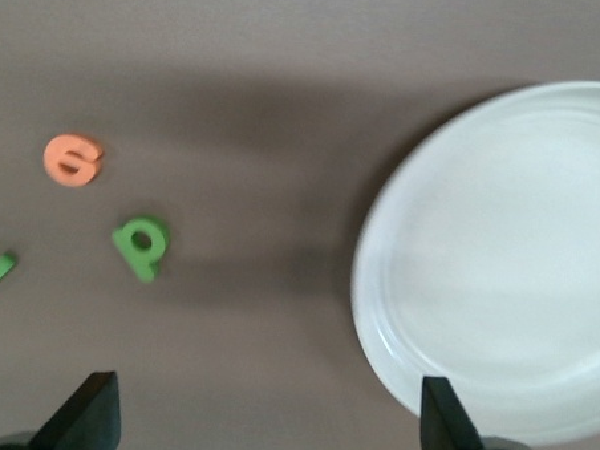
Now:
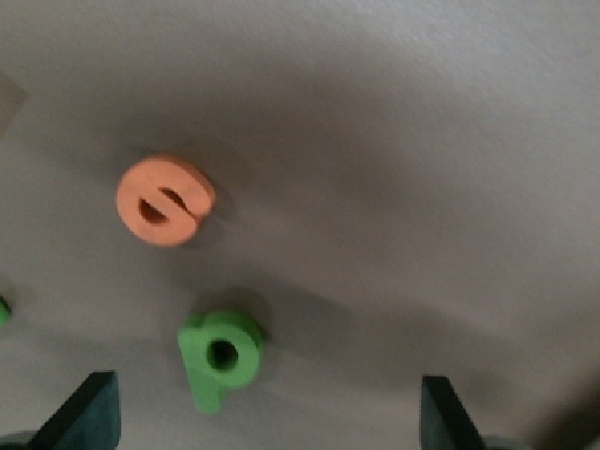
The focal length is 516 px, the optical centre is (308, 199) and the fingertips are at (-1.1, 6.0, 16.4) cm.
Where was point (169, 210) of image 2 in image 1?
[76, 163]
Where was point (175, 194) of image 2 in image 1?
[76, 153]
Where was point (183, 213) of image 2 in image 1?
[84, 162]
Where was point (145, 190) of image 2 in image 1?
[58, 157]
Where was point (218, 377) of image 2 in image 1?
[144, 255]
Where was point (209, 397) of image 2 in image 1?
[145, 271]
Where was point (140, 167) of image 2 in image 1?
[50, 144]
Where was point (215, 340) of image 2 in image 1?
[133, 232]
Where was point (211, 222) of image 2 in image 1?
[106, 163]
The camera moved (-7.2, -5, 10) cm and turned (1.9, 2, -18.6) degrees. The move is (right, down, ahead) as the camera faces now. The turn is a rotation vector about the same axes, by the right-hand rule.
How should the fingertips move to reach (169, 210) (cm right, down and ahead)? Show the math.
Same point in image 1: (76, 163)
Lens distortion: small
Without the rotation = (76, 163) rotated by (-1.9, -2, 18.6) degrees = (77, 104)
Disparity in y = 104 − 210 = -106 px
Pixels from centre = 104 − 199 = -95 px
Depth = (focal length × move down − pixels from centre × move ahead) ÷ disparity = (516 × (-5) − (-95) × 10) ÷ (-106) = (-2580 − (-950)) ÷ (-106) = -1630 ÷ (-106) = 15.4 cm
Right of the camera = (x − centre x) × depth ÷ focal length = (169 − 308) × 15.4 ÷ 516 = -4.1 cm
Down from the camera = (y − centre y) × depth ÷ focal length = (210 − 199) × 15.4 ÷ 516 = 0.3 cm
Offset = (right, down, depth) − fingertips = (-4.1, 0.3, 15.4) − (-1.1, 6.0, 16.4) = (-3.0, -5.7, -1.0) cm
If I closed now, would that point be between the fingertips? no
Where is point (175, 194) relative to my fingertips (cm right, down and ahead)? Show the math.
Same point in image 1: (76, 153)
Lens distortion: small
Without the rotation = (76, 153) rotated by (-1.9, -2, 18.6) degrees = (80, 94)
Disparity in y = 94 − 194 = -100 px
Pixels from centre = 94 − 199 = -105 px
Depth = (focal length × move down − pixels from centre × move ahead) ÷ disparity = (516 × (-5) − (-105) × 10) ÷ (-100) = (-2580 − (-1050)) ÷ (-100) = -1530 ÷ (-100) = 15.3 cm
Right of the camera = (x − centre x) × depth ÷ focal length = (175 − 308) × 15.3 ÷ 516 = -3.9 cm
Down from the camera = (y − centre y) × depth ÷ focal length = (194 − 199) × 15.3 ÷ 516 = -0.1 cm
Offset = (right, down, depth) − fingertips = (-3.9, -0.1, 15.3) − (-1.1, 6.0, 16.4) = (-2.8, -6.1, -1.1) cm
If I closed now, would that point be between the fingertips? no
